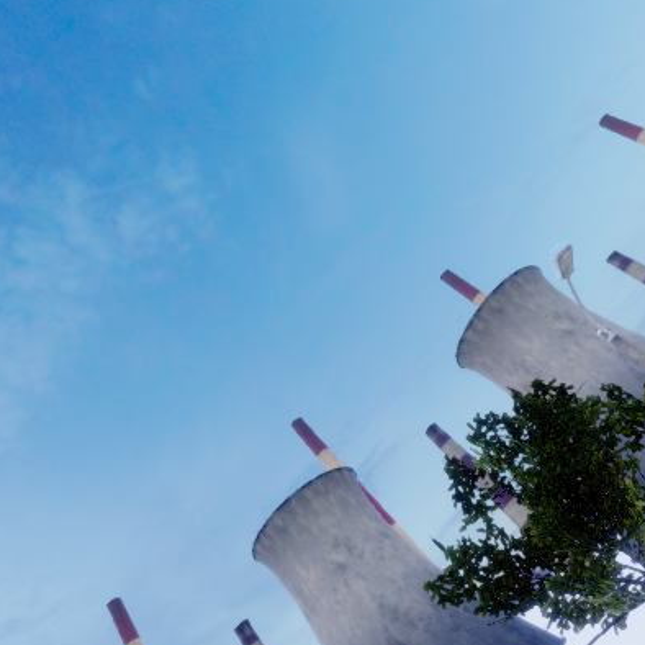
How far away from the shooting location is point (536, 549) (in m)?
16.8

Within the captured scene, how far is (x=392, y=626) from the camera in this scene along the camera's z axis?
7733cm

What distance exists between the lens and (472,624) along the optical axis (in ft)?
249

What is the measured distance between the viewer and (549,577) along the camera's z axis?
50.0 ft

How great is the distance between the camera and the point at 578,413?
15832 millimetres

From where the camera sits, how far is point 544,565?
16.1 metres

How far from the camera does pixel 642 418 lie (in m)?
14.2

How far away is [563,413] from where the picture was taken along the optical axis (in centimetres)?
1536
